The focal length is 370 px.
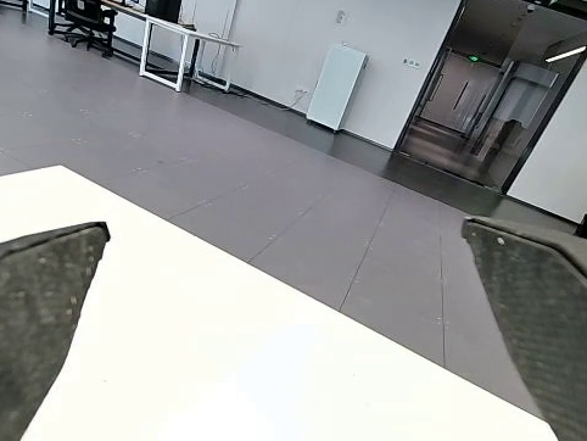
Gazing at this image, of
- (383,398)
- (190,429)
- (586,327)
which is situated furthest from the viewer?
(383,398)

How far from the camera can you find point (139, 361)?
31.2 centimetres

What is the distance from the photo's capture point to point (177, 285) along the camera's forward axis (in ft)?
1.328

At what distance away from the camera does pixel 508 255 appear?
0.076m

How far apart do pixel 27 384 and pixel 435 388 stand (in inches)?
15.83

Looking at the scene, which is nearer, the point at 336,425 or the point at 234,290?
the point at 336,425

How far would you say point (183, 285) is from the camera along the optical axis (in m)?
0.407

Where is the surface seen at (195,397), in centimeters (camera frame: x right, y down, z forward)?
(-7.8, 14.1, 29.7)

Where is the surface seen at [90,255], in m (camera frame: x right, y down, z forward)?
(-0.048, 0.008, 0.090)

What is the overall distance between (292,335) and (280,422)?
3.87 inches

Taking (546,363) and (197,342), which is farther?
(197,342)

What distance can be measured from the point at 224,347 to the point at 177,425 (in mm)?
84

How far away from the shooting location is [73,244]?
0.084 metres

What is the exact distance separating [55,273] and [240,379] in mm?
278

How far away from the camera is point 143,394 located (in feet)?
0.943

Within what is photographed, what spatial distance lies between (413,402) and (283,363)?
0.440 ft

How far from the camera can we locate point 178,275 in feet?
1.374

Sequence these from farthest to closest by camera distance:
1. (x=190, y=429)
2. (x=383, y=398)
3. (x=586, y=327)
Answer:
(x=383, y=398)
(x=190, y=429)
(x=586, y=327)

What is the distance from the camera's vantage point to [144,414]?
0.896ft

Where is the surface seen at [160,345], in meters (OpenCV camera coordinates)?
(-0.118, 0.110, 0.332)

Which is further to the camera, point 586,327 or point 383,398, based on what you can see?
point 383,398

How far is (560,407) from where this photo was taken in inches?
2.53

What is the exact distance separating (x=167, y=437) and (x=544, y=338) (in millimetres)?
272
